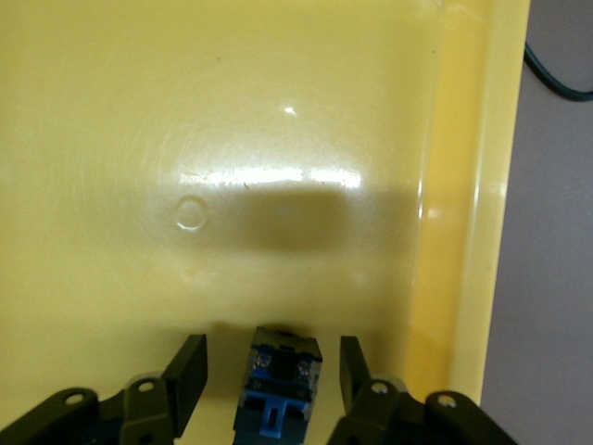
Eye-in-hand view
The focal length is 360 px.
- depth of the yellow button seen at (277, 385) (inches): 5.5
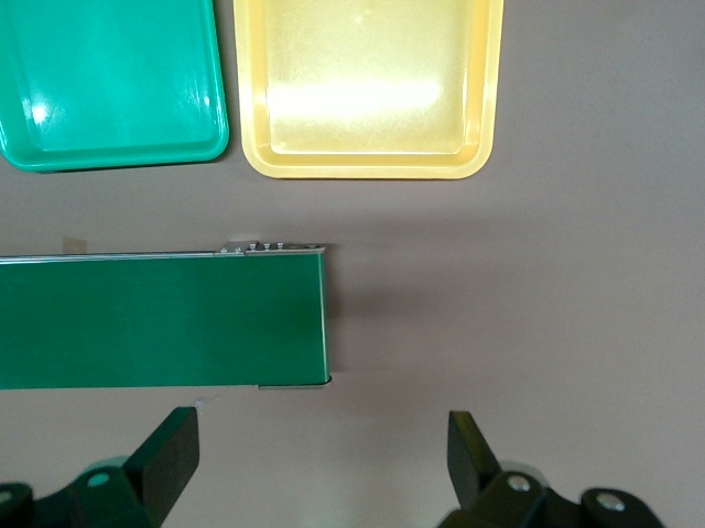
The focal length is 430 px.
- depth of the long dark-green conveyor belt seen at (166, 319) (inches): 18.1
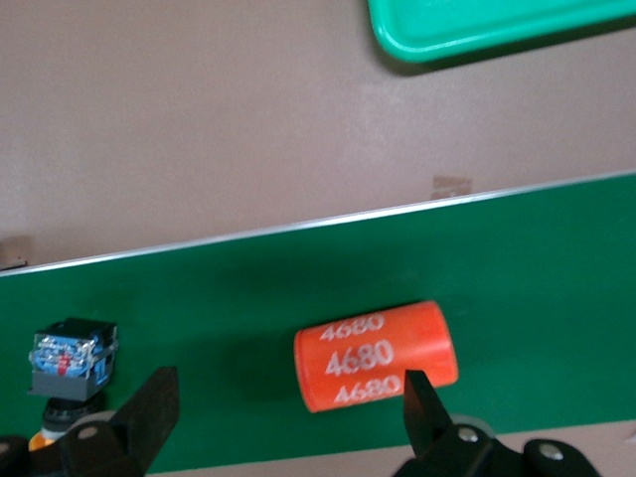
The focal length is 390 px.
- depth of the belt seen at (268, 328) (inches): 9.4
